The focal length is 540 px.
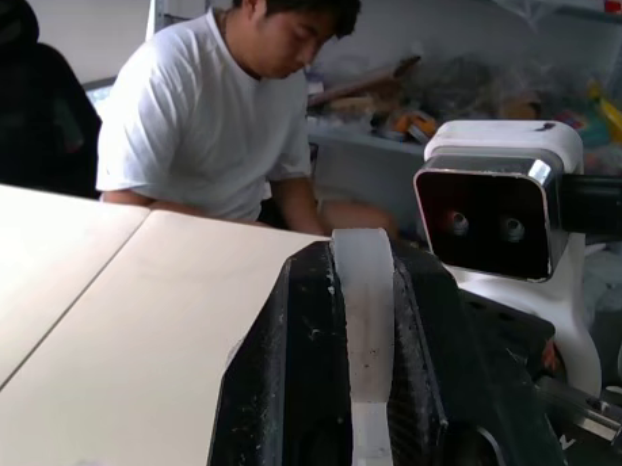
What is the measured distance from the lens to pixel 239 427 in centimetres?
6.0

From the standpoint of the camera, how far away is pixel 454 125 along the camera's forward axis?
0.170 meters

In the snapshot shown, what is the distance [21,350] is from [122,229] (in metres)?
0.236

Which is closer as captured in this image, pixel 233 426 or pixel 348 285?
pixel 233 426

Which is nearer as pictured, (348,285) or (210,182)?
(348,285)

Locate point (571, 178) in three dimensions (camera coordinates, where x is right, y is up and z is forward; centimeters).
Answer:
(7.3, 1.6, 15.0)

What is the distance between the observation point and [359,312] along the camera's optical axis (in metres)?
0.085

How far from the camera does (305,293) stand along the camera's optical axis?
7.7cm

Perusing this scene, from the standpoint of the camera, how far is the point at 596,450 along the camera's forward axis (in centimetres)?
13.7

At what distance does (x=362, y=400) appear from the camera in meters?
0.088

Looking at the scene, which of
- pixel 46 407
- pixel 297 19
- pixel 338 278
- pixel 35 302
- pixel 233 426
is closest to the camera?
pixel 233 426

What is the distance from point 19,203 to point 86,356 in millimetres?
314

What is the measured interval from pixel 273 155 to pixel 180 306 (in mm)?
669

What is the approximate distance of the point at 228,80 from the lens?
0.957 meters

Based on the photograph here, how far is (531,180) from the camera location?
145 millimetres

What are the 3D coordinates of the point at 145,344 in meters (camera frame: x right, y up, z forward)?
(-0.140, -0.095, 0.447)

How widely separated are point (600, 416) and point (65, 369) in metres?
0.378

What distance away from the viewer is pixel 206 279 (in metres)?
0.560

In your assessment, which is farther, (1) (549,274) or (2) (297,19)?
(2) (297,19)

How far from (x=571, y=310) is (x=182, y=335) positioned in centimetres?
36.1

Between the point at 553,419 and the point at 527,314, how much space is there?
3.7cm

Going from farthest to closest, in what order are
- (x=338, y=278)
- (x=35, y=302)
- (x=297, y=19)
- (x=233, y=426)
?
(x=297, y=19), (x=35, y=302), (x=338, y=278), (x=233, y=426)

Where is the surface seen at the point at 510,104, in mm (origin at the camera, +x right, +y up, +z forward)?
(590, 381, 1573)
